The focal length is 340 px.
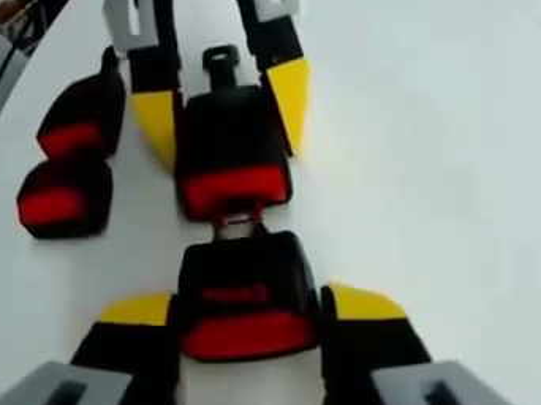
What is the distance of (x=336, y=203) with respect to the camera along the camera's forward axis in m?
0.160

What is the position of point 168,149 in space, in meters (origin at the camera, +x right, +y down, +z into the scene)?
(-0.051, -0.026, 0.162)

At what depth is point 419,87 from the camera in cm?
19.9

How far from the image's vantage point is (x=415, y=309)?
0.420 ft

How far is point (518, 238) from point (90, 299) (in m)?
0.213

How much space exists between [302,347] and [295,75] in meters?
0.119

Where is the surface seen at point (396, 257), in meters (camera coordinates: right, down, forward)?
(0.056, 0.026, 0.142)

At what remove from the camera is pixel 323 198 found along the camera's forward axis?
16.3 centimetres

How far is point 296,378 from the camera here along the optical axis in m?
0.119

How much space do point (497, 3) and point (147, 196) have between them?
1.328 ft

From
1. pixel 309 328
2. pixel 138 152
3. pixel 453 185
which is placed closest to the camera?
pixel 309 328

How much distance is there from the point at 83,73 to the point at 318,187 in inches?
9.54

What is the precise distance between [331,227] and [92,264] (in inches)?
4.73

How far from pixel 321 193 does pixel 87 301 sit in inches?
5.02

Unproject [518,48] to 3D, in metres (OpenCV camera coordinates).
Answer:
(0.231, -0.124, 0.217)

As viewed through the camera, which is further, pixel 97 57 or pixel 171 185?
pixel 97 57

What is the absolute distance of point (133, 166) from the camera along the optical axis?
0.610ft

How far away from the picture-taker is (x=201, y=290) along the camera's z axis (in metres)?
0.113

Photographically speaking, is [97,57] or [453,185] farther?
[97,57]

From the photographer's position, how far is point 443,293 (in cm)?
13.0

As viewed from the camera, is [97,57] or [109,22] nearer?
[109,22]

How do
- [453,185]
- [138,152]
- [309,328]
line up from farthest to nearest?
[138,152], [453,185], [309,328]

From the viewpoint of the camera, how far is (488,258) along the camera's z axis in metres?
0.134
